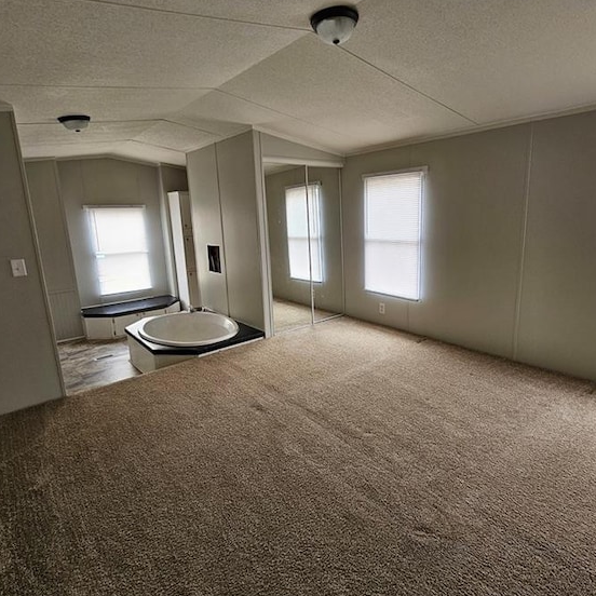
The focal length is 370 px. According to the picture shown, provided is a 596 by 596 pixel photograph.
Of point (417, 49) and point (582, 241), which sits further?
point (582, 241)

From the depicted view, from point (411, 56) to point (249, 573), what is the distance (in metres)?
2.88

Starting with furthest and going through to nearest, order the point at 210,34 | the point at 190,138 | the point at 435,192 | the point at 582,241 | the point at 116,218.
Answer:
the point at 116,218
the point at 190,138
the point at 435,192
the point at 582,241
the point at 210,34

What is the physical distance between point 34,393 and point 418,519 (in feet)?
9.88

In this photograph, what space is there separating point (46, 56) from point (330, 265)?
3885mm

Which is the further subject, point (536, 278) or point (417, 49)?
point (536, 278)

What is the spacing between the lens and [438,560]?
155cm

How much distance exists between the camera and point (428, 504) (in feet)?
6.06

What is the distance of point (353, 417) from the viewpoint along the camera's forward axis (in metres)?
2.67

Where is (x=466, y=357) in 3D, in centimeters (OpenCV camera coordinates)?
(168, 59, 362)

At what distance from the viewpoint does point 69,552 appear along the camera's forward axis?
173 centimetres

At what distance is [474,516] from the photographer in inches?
69.4

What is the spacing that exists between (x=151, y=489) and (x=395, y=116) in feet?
11.1

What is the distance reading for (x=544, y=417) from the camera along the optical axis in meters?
2.54

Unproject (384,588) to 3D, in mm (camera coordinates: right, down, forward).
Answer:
(342, 1135, 1457)

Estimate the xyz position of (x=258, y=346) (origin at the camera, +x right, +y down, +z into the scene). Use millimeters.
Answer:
(-434, 533, 4181)

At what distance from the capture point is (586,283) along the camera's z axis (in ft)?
9.53

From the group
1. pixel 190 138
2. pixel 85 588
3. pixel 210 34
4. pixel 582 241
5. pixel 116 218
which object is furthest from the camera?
pixel 116 218

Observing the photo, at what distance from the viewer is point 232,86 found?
9.55 ft

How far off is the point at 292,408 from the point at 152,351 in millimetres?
1777

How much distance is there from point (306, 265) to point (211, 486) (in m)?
3.80

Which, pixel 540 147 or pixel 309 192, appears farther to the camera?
pixel 309 192

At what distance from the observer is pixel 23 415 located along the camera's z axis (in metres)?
2.97
